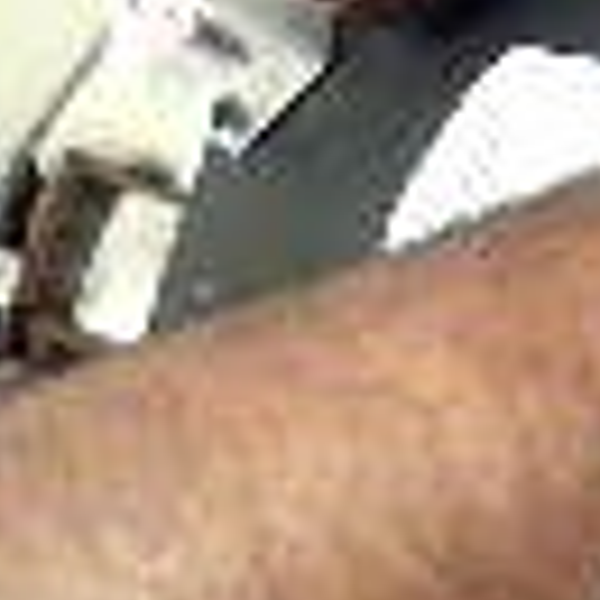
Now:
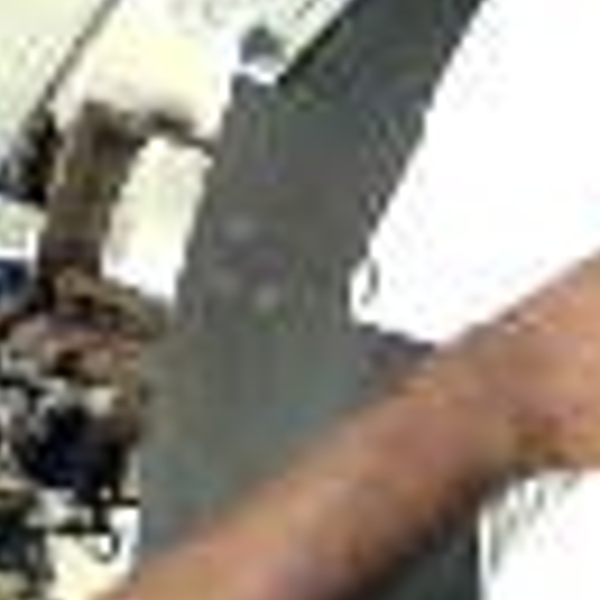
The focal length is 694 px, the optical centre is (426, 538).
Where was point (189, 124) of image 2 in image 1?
[165, 179]
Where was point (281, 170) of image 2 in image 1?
[247, 242]
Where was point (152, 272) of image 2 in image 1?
[121, 324]
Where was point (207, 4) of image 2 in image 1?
[179, 76]
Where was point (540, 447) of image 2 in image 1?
moved
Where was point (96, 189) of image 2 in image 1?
[75, 237]
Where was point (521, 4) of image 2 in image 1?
[470, 100]
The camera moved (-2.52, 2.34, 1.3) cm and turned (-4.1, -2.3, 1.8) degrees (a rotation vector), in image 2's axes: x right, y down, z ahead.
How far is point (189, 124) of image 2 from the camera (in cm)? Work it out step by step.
Match in image 1: (165, 179)
Lens distortion: too large to triangulate
Estimated depth ~ 136.5 cm
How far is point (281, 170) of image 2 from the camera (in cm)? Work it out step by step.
Match in image 1: (247, 242)
Lens distortion: too large to triangulate
Estimated depth ~ 63.4 cm
